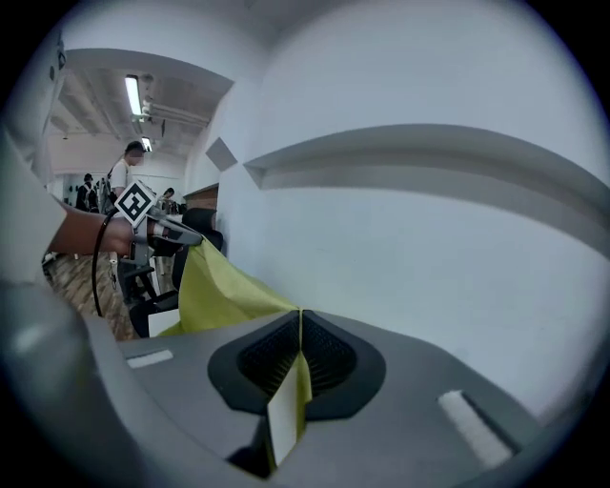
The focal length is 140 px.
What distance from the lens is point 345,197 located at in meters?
0.548

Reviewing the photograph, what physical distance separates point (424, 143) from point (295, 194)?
58.3cm

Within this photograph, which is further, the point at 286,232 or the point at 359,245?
the point at 286,232

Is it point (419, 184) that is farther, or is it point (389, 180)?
point (389, 180)

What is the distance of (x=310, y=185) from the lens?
65.8cm

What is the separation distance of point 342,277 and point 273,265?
471 mm

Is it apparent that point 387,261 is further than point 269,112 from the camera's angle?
No

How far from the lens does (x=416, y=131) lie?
0.867 ft

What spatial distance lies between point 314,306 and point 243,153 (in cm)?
98.2

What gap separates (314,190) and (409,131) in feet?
1.450

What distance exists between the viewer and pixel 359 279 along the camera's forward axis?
1.739 feet

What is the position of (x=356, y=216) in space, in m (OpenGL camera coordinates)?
(0.198, 0.097, -0.524)

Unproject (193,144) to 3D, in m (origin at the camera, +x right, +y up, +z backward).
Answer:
(-3.237, 2.848, -3.073)

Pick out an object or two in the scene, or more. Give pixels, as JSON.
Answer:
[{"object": "tablecloth", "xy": [214, 292]}]

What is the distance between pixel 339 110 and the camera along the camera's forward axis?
36.6 centimetres

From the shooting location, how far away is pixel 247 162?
0.769 meters

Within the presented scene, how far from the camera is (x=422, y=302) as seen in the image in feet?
1.237

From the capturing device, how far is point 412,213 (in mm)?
395
